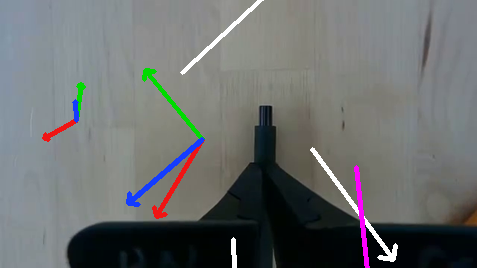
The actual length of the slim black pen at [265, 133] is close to 2.6cm.
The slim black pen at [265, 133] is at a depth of 11.0cm.
